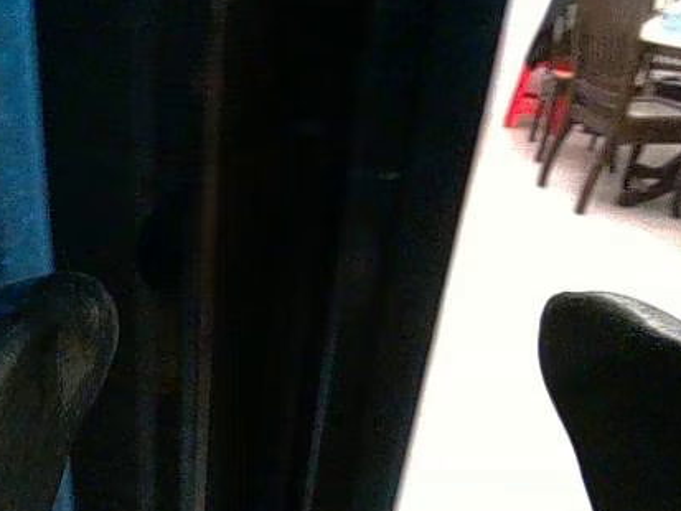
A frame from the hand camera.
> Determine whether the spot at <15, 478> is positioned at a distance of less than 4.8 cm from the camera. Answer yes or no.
no
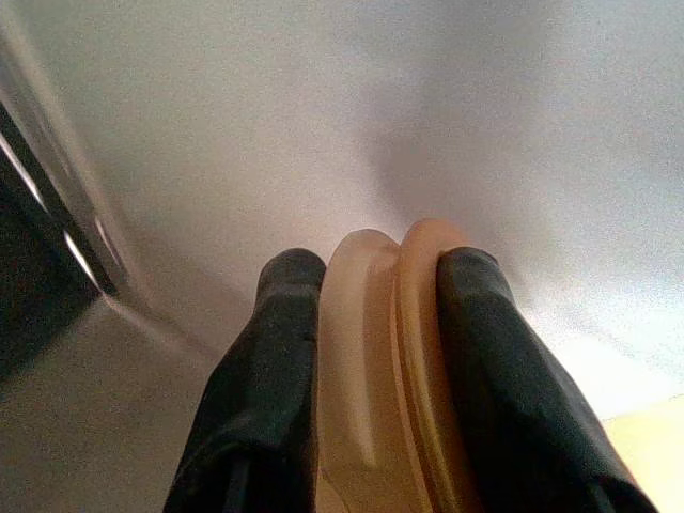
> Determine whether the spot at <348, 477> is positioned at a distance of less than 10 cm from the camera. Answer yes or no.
yes
